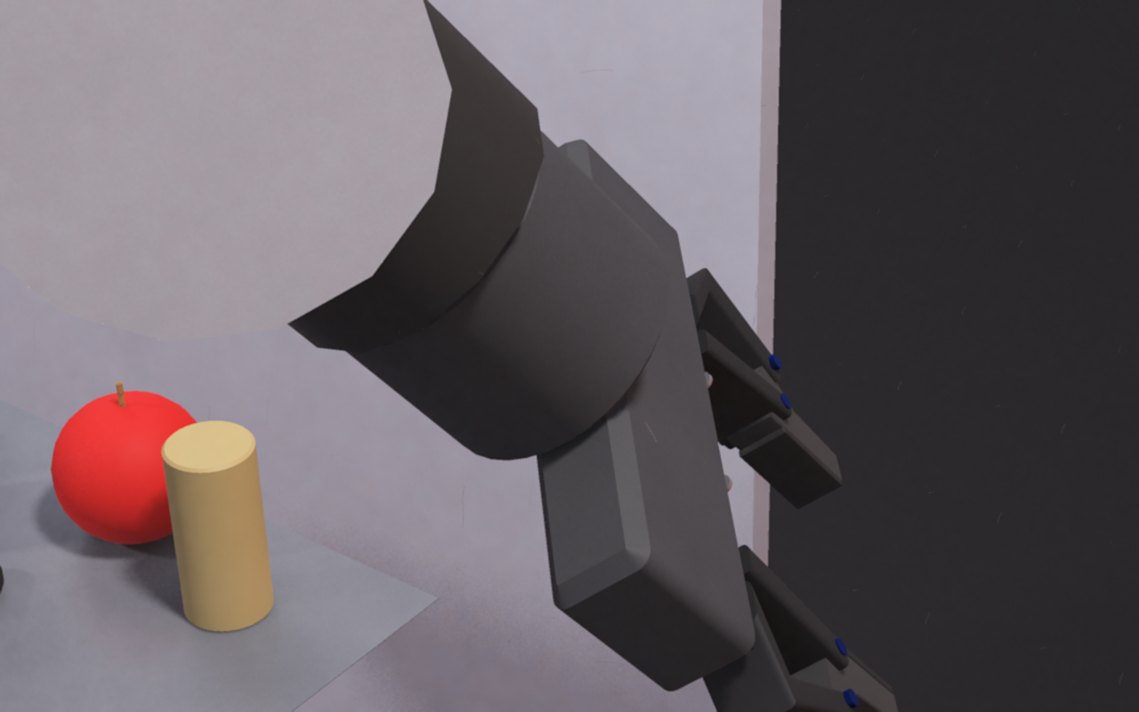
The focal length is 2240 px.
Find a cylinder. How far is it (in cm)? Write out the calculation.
Location: (218, 525)
Edges: (204, 422), (234, 630)
Apparent size = sqrt((234 - 204)^2 + (630 - 422)^2) = 210 px
True size: about 7.8 cm
Distance = focal length * true size / apparent size = 2240 * 7.8 / 210 = 83.2 cm
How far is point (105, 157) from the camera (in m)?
0.398
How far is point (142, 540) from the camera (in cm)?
86.5
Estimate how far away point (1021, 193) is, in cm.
300.4
